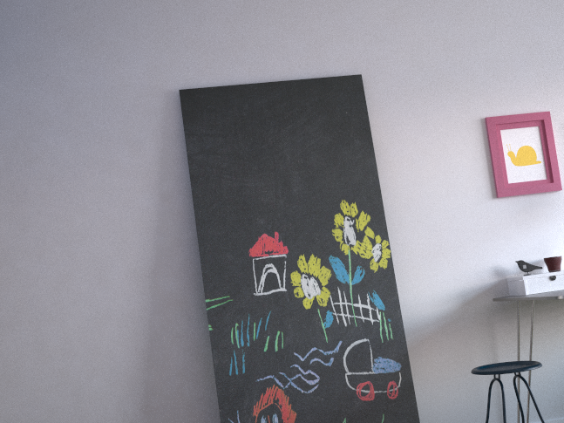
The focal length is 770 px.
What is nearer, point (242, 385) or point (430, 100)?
point (242, 385)

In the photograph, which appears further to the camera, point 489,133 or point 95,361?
point 489,133

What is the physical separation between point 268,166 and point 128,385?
1281mm

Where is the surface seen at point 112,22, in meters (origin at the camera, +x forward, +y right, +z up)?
(3.98, -0.86, 0.96)

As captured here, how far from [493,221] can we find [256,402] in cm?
159

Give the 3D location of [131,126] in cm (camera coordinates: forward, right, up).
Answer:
(393, -76, 43)

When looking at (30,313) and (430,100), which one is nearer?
(30,313)

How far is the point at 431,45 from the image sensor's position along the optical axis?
4.20 metres

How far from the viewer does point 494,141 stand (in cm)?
415

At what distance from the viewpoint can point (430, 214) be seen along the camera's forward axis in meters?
4.07

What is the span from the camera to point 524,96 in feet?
13.9

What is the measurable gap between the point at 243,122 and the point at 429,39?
44.5 inches

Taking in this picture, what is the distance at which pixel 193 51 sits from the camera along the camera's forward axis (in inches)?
158

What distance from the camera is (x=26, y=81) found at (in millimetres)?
3890

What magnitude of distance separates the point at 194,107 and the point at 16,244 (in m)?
1.10

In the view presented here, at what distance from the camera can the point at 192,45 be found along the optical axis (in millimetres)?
4022

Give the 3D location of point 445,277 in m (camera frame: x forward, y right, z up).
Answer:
(4.04, 0.86, -0.35)

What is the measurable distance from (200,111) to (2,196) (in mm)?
1056

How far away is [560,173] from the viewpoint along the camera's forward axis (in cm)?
420

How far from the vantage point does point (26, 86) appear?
12.7 ft

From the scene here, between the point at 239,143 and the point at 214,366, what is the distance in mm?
1118
